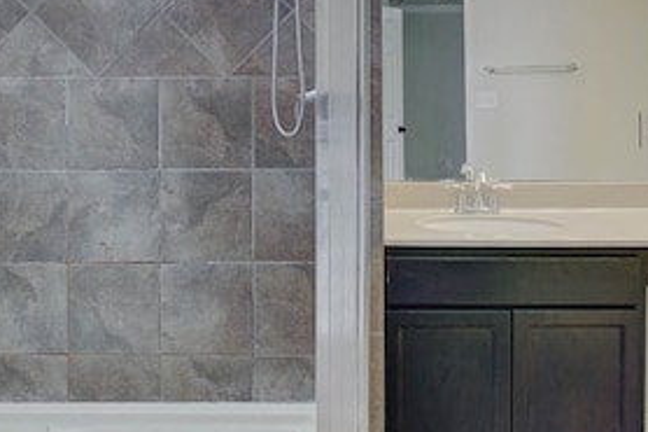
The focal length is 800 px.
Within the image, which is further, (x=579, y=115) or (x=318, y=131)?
(x=579, y=115)

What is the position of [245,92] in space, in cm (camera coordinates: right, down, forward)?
(-22, -36, 228)

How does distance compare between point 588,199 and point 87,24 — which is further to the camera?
point 588,199

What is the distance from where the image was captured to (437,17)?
2560 mm

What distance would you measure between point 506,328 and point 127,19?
4.52 ft

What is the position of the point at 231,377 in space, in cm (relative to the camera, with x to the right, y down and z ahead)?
(-26, 45, 239)

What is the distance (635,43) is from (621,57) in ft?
0.22

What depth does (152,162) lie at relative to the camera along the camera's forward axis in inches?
90.6

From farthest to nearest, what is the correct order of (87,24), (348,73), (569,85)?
(569,85)
(87,24)
(348,73)

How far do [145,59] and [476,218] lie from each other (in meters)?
1.15

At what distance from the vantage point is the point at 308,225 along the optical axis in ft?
7.70

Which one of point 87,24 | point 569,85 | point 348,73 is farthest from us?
point 569,85

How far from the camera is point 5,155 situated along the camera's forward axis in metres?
2.29

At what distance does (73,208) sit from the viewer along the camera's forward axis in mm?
2321

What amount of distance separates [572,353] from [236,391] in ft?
3.14

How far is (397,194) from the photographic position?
8.90 feet

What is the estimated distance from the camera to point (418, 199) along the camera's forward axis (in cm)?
271

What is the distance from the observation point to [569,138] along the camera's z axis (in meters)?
2.69

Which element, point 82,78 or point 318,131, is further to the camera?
point 82,78

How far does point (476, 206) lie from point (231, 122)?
0.87 metres

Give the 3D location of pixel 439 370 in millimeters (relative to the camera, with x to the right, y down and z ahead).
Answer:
(323, 421, 2308)

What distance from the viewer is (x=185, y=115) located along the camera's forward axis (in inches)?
89.9

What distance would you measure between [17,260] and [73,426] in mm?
492
